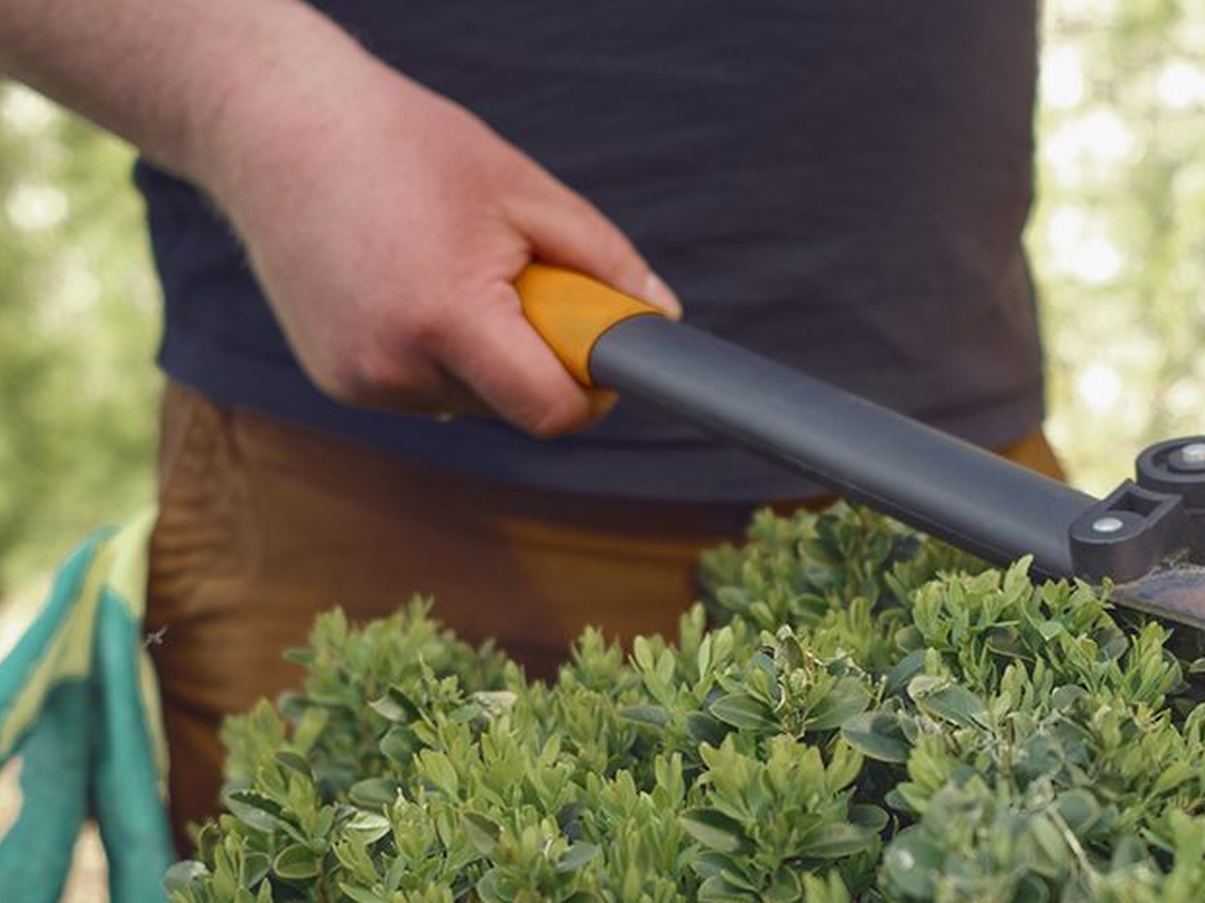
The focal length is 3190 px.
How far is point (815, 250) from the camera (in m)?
1.300
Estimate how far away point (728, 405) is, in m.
1.036
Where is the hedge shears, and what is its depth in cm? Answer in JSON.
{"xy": [1204, 582], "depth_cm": 98.2}
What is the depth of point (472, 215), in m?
1.087
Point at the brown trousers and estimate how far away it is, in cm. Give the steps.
Pixel: (374, 559)
Edge pixels: (151, 586), (1057, 468)
Size in the image = √((1057 - 151)² + (586 - 468)²) = 914 px
Actual size ≈ 37.1 cm
Depth = focal length × actual size / size in the image = 3190 × 37.1 / 914 = 129.5 cm
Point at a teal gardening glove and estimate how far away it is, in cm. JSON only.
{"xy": [78, 782], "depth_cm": 130.4}
